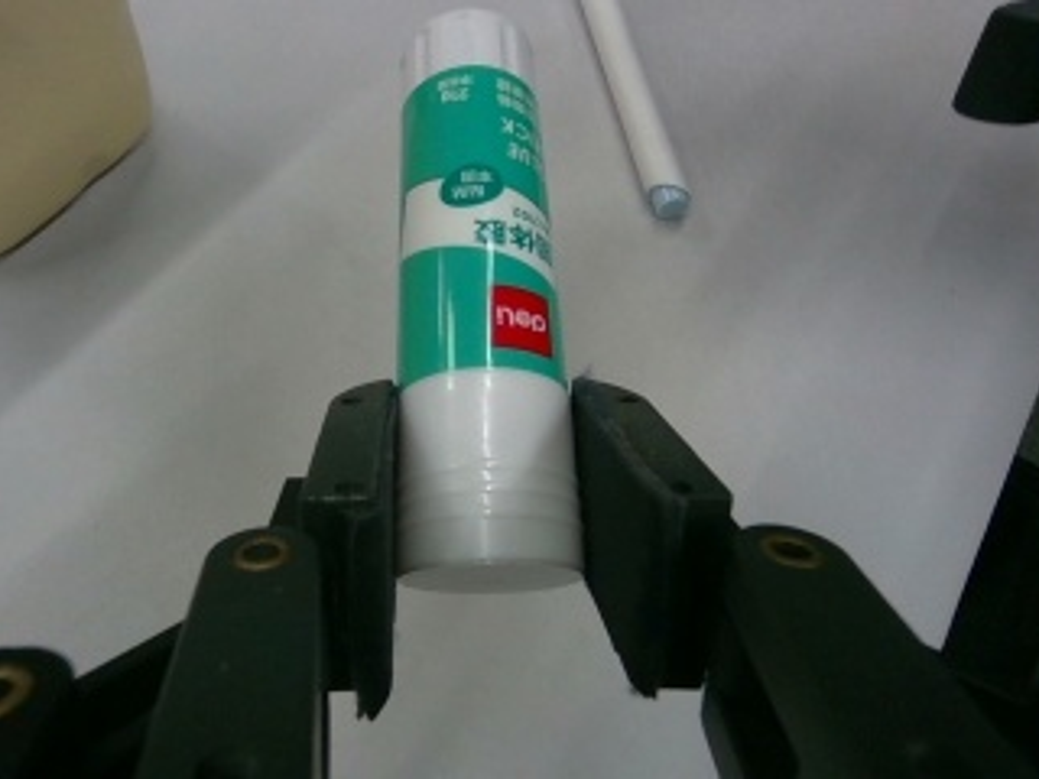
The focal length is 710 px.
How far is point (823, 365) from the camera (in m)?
0.21
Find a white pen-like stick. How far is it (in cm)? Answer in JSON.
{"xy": [647, 137], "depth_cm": 22.7}
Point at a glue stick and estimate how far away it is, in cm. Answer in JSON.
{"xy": [488, 533], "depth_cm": 7.6}
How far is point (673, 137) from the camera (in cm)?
24.2
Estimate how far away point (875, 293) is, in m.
0.22
